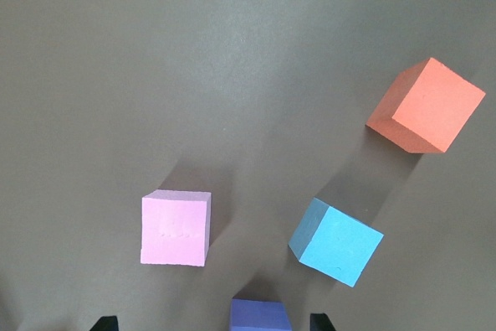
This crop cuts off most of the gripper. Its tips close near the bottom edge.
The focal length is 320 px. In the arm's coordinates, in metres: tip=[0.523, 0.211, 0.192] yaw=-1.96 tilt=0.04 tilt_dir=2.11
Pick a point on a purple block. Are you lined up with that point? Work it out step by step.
Purple block: at (261, 328)
Spot straight below the gripper: (229, 229)
Error right in the picture ≈ 0.033 m
Error up in the picture ≈ -0.085 m
Picture right, in the arm's axes = (cos(yaw), sin(yaw)) = (cos(-1.96), sin(-1.96)) = (-0.379, -0.925)
Picture up, in the arm's axes = (-sin(yaw), cos(yaw)) = (0.925, -0.379)
Move = error right × picture right + error up × picture up = 0.033 × (-0.379, -0.925) + (-0.085) × (0.925, -0.379) = (-0.091, 0.002) m
New position = tip + move = (0.523, 0.211) + (-0.091, 0.002) = (0.432, 0.213) m
Distance to move = √((-0.091)² + 0.002²) = 0.091 m
Lined up (within 0.02 m)? 0.091 ≥ 0.02, so no
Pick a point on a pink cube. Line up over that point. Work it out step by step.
Pink cube: at (176, 234)
Spot straight below the gripper: (229, 229)
Error right in the picture ≈ -0.047 m
Error up in the picture ≈ 0.011 m
Picture right, in the arm's axes = (cos(yaw), sin(yaw)) = (cos(-1.96), sin(-1.96)) = (-0.379, -0.925)
Picture up, in the arm's axes = (-sin(yaw), cos(yaw)) = (0.925, -0.379)
Move = error right × picture right + error up × picture up = -0.047 × (-0.379, -0.925) + 0.011 × (0.925, -0.379) = (0.028, 0.039) m
New position = tip + move = (0.523, 0.211) + (0.028, 0.039) = (0.551, 0.250) m
Distance to move = √(0.028² + 0.039²) = 0.048 m
Lined up to begin with (within 0.02 m)? 0.048 ≥ 0.02, so no
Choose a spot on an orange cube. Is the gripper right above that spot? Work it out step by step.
Orange cube: at (428, 104)
Spot straight below the gripper: (229, 229)
Error right in the picture ≈ 0.180 m
Error up in the picture ≈ 0.125 m
Picture right, in the arm's axes = (cos(yaw), sin(yaw)) = (cos(-1.96), sin(-1.96)) = (-0.379, -0.925)
Picture up, in the arm's axes = (-sin(yaw), cos(yaw)) = (0.925, -0.379)
Move = error right × picture right + error up × picture up = 0.180 × (-0.379, -0.925) + 0.125 × (0.925, -0.379) = (0.047, -0.214) m
New position = tip + move = (0.523, 0.211) + (0.047, -0.214) = (0.570, -0.003) m
Distance to move = √(0.047² + (-0.214)²) = 0.219 m
Lined up (within 0.02 m)? 0.219 ≥ 0.02, so no
